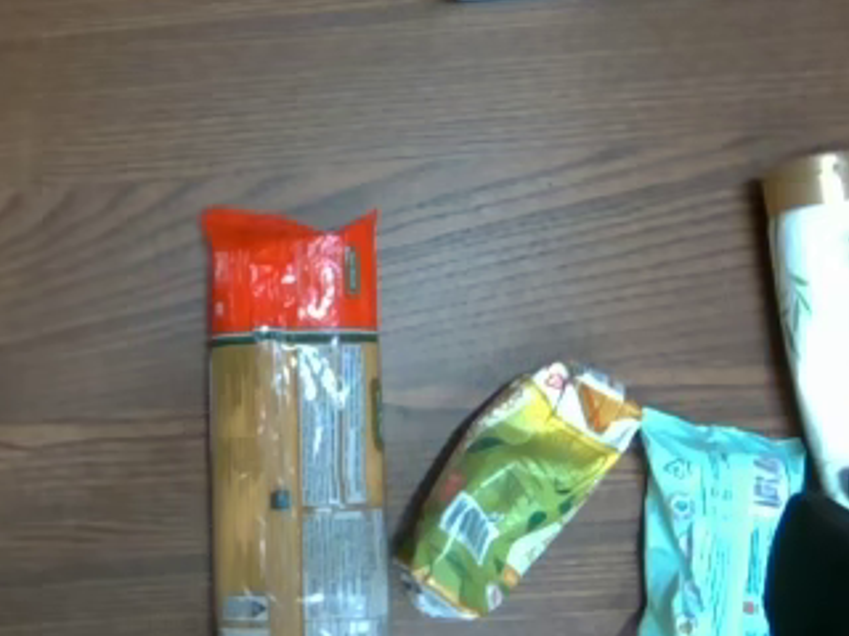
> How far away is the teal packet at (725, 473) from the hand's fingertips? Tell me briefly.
Looks like 386 millimetres.
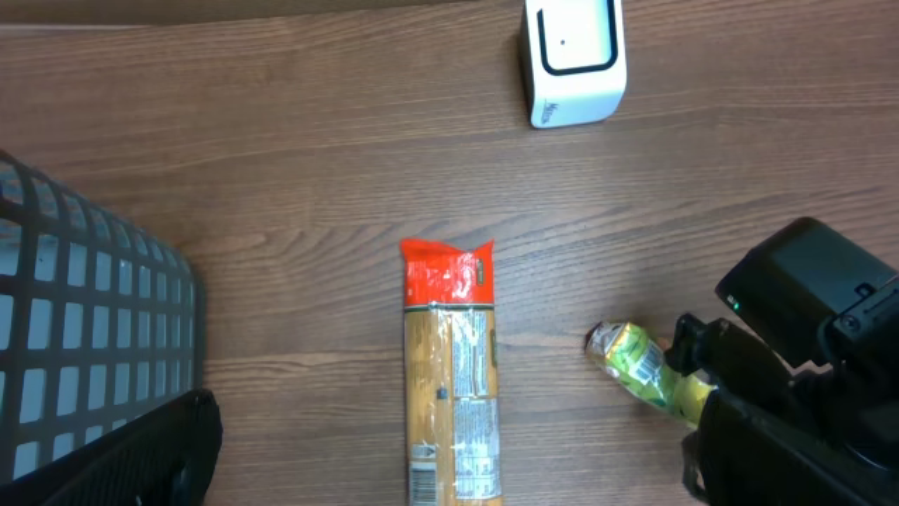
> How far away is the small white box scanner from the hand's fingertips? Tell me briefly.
Looks like 426 millimetres.
